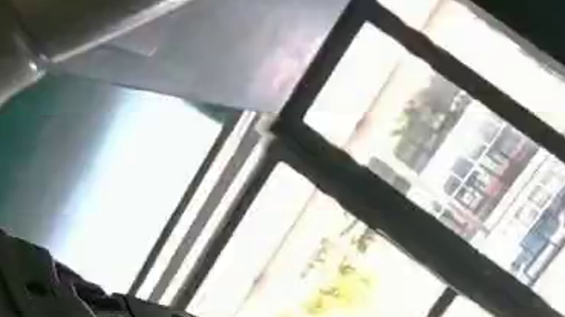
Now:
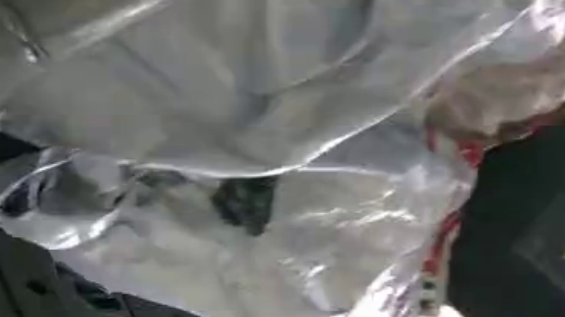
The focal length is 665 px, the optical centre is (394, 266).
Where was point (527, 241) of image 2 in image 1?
out of view
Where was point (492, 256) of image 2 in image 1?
out of view
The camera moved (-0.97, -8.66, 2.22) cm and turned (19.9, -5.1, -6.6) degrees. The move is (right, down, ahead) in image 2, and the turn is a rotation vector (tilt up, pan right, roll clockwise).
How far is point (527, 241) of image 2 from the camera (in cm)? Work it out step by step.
In image 1: out of view, so can't triangulate
Depth by eye: about 40.4 cm
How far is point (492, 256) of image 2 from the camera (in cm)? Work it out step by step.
In image 1: out of view, so can't triangulate
Depth by eye: about 40.8 cm
